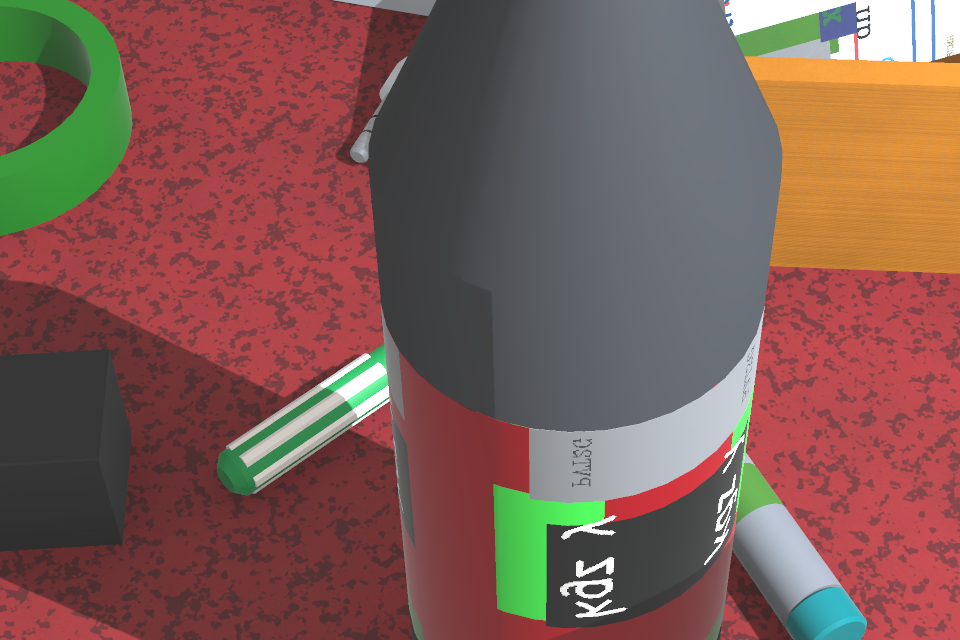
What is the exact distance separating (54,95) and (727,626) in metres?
0.30

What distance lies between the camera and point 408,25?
0.66 meters

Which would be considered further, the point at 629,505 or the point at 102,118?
the point at 102,118

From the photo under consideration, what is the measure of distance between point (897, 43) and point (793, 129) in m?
0.06

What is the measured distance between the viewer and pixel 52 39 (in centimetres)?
63.9

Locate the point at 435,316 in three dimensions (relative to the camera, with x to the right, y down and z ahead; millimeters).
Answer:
(-8, -1, 341)

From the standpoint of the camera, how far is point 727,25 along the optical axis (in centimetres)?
32.8

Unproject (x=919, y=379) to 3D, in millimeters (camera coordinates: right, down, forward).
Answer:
(128, 17, 550)

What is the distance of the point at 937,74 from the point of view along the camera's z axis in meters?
0.53

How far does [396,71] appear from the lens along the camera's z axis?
628mm

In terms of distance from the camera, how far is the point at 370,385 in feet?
1.76

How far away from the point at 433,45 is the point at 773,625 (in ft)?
0.76

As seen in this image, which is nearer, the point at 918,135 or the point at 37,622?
the point at 37,622

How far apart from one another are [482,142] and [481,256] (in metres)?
0.02

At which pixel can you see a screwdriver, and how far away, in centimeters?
(305, 425), 52.6 centimeters

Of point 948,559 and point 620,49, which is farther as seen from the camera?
point 948,559

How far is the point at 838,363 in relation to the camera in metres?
0.56

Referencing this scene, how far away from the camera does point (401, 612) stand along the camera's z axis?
501mm
